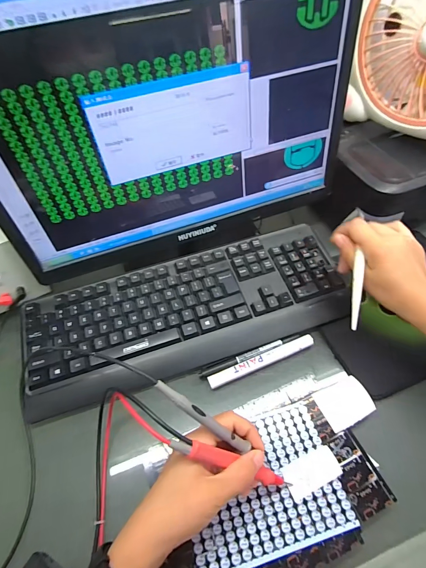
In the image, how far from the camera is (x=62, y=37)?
1.963ft

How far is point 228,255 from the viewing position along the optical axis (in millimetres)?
464

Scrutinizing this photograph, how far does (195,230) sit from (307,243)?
168 mm

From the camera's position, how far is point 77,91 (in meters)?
0.30

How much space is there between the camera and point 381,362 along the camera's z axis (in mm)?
395

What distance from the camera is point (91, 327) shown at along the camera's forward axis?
0.41 m

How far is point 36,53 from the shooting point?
63.9 centimetres

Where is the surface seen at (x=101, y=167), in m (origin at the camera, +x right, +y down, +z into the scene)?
(-0.124, -0.130, 0.354)

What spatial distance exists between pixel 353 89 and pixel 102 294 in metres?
0.47

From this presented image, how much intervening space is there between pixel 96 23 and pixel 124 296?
0.54 meters

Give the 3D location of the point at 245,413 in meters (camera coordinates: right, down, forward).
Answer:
(0.037, 0.147, 0.359)

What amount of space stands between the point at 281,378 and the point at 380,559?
0.18m

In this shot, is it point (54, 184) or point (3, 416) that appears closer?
point (54, 184)

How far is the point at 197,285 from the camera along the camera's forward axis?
17.22 inches

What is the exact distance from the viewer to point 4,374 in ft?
1.34

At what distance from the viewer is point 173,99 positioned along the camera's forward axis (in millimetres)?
332

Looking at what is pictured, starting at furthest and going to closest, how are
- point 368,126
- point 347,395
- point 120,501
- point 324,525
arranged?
point 368,126 → point 347,395 → point 120,501 → point 324,525

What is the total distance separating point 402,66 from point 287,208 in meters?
0.23

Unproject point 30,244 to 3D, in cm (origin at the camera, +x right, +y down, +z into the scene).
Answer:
(-22.1, -4.8, 38.2)

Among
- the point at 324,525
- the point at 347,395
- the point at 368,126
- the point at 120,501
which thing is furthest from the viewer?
the point at 368,126

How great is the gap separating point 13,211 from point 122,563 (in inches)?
13.66

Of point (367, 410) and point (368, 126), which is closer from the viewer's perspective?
point (367, 410)
